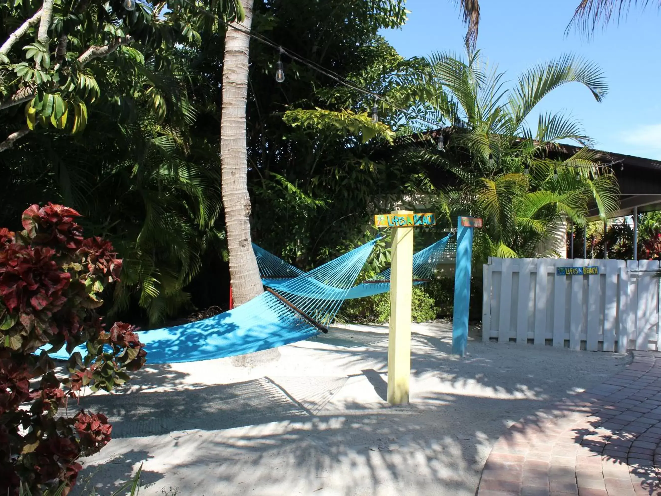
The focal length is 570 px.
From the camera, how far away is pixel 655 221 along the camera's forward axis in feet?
56.0

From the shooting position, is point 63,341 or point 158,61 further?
point 158,61

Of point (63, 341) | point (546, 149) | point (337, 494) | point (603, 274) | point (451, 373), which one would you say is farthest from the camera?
point (546, 149)

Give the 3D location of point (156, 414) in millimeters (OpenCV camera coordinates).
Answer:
(-1292, 1231, 4282)

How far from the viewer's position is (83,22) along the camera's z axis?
3.69 metres

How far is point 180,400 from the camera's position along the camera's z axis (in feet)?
15.3

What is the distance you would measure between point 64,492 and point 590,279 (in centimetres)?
590

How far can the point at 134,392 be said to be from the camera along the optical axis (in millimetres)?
4933

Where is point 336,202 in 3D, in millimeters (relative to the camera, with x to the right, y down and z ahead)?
(95, -656, 8266)

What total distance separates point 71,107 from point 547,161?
5821 mm

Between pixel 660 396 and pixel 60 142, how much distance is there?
577 centimetres

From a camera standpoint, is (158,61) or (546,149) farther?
(546,149)

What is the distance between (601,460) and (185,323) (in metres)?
5.95

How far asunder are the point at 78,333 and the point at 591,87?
289 inches

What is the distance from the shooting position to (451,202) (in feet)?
25.8

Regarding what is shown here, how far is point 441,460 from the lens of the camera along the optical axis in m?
3.29

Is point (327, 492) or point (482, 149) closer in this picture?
point (327, 492)

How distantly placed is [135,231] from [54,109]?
3.41 m

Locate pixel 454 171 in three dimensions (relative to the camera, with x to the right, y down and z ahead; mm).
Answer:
(1718, -1054, 7879)

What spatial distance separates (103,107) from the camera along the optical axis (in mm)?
5160

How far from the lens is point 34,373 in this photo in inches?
82.8

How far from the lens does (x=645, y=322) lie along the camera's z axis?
639 centimetres

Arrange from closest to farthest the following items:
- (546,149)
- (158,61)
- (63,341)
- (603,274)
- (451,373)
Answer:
(63,341) → (158,61) → (451,373) → (603,274) → (546,149)
